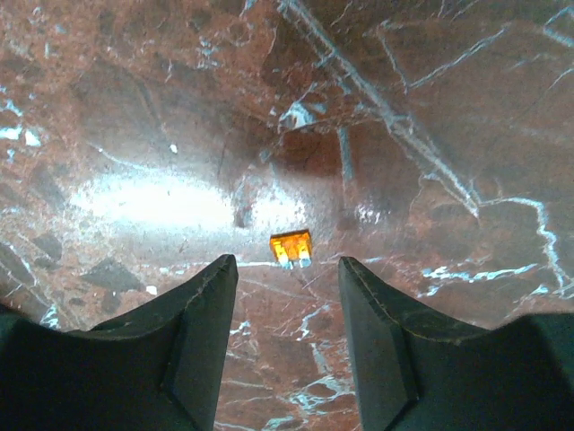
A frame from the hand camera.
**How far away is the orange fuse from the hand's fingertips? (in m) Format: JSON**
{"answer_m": 0.018}

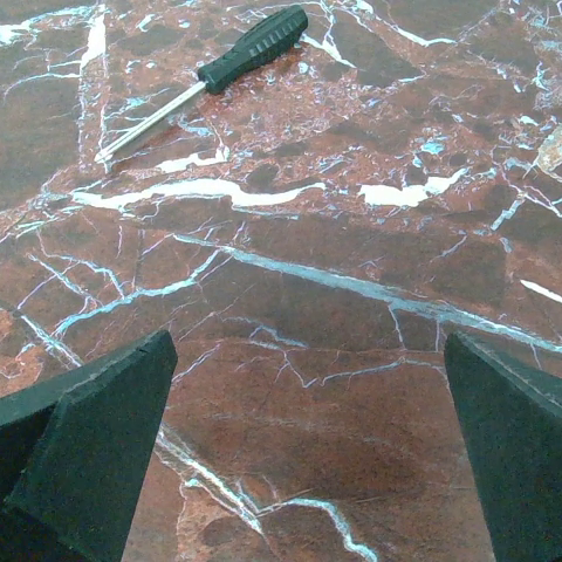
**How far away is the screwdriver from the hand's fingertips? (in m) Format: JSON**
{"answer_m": 0.190}

